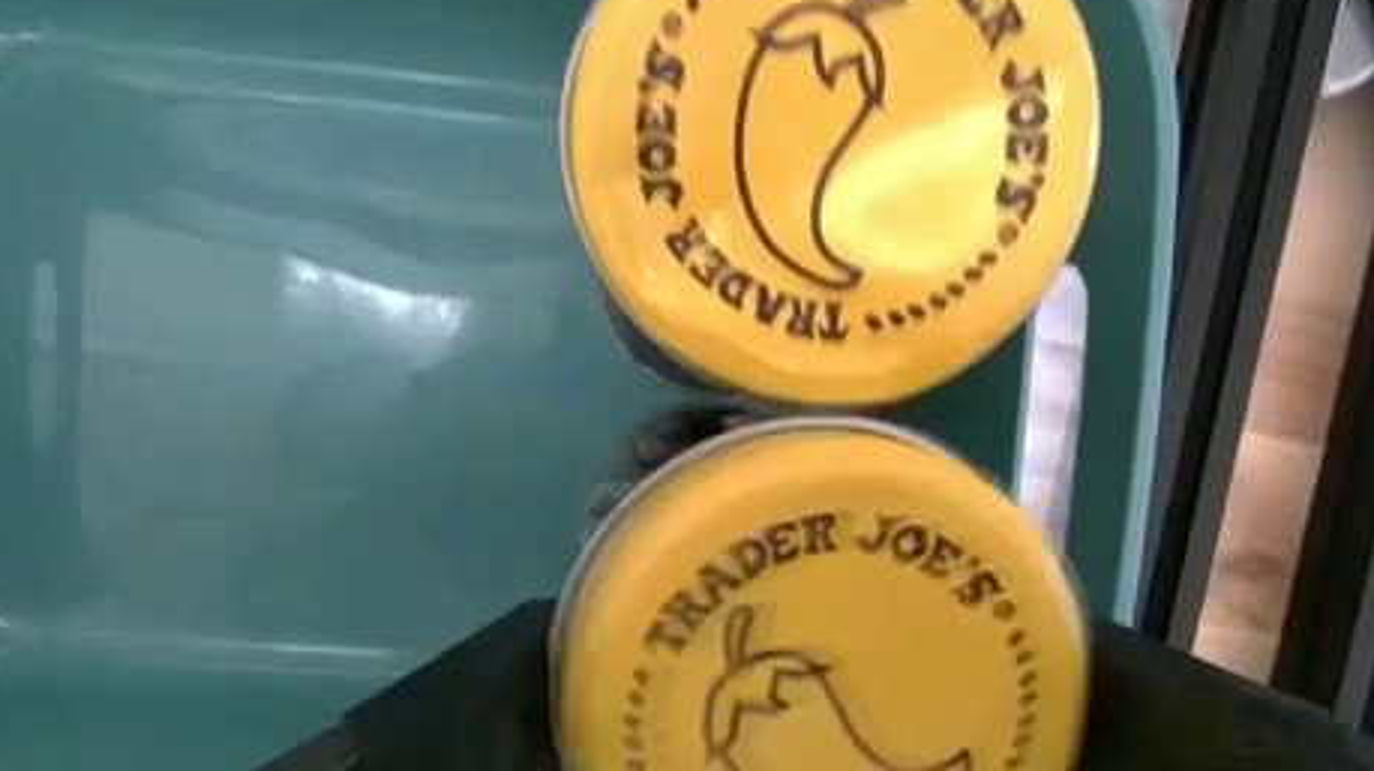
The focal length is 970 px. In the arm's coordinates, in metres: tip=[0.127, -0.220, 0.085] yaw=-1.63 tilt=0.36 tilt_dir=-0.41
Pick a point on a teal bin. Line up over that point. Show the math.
Teal bin: at (136, 382)
Spot straight below the gripper: (813, 638)
Offset right in the image ≈ -0.109 m
Offset up in the image ≈ 0.034 m
Image right, in the arm's axes = (cos(yaw), sin(yaw)) = (cos(-1.63), sin(-1.63)) = (-0.059, -0.998)
Image up, in the arm's axes = (-sin(yaw), cos(yaw)) = (0.998, -0.059)
Move = offset right · image right + offset up · image up = -0.109 · (-0.059, -0.998) + 0.034 · (0.998, -0.059) = (0.040, 0.107) m
Goal = tip + move = (0.127, -0.220) + (0.040, 0.107) = (0.167, -0.113) m
Distance to move = √(0.040² + 0.107²) = 0.114 m
Lined up before the move (within 0.02 m)? 0.114 ≥ 0.02, so no
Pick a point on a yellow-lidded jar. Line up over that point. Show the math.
Yellow-lidded jar: at (820, 682)
Spot straight below the gripper: (813, 638)
Offset right in the image ≈ -0.004 m
Offset up in the image ≈ 0.001 m
Image right, in the arm's axes = (cos(yaw), sin(yaw)) = (cos(-1.63), sin(-1.63)) = (-0.059, -0.998)
Image up, in the arm's axes = (-sin(yaw), cos(yaw)) = (0.998, -0.059)
Move = offset right · image right + offset up · image up = -0.004 · (-0.059, -0.998) + 0.001 · (0.998, -0.059) = (0.001, 0.004) m
Goal = tip + move = (0.127, -0.220) + (0.001, 0.004) = (0.128, -0.216) m
Distance to move = √(0.001² + 0.004²) = 0.004 m
Lined up before the move (within 0.02 m)? 0.004 < 0.02, so yes
